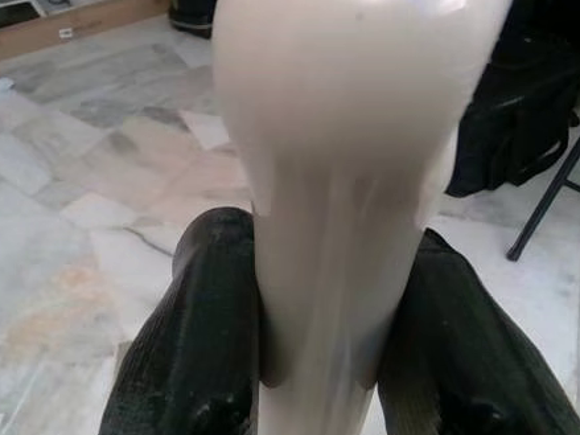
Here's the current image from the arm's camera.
Tell me which of the surface at column 474, row 311 and the surface at column 54, row 310 is more distant from the lens.
the surface at column 54, row 310
I'd like to know how much farther the surface at column 548, row 253 is than the surface at column 305, row 355 from where the camera is.
1.058 metres
Let me check the distance from the surface at column 474, row 311 to the surface at column 305, row 355.
0.024 metres
Distance of the surface at column 439, row 280 from the lens?
0.071 metres
Which is nearer in depth, the surface at column 344, row 429 or the surface at column 21, row 320?
the surface at column 344, row 429
The surface at column 439, row 280 to the surface at column 54, row 310, how far?
1.101 metres
So how far is the surface at column 344, row 429 from the surface at column 548, row 253?
1.166 metres
